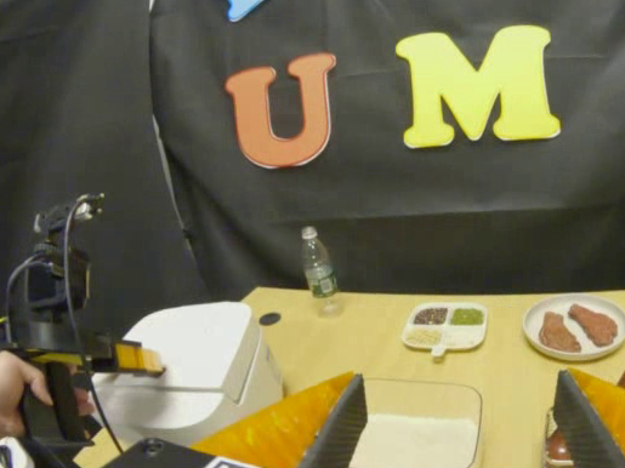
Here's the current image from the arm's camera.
the cooker at (199, 365) observed depth: 484 mm
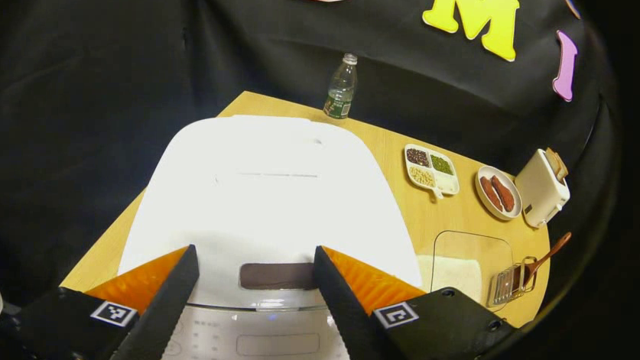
the spot at pixel (121, 69) observed depth: 399 mm
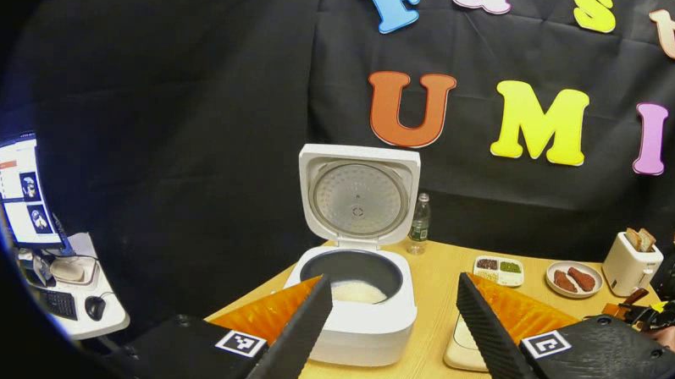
the spot at pixel (174, 107) observed depth: 670 mm
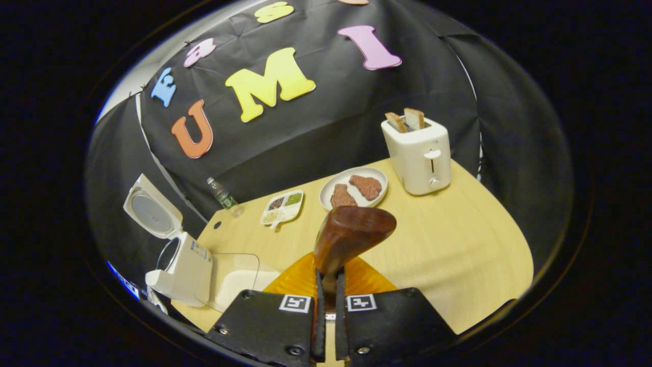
the wooden spoon at (351, 234) observed depth: 70 mm
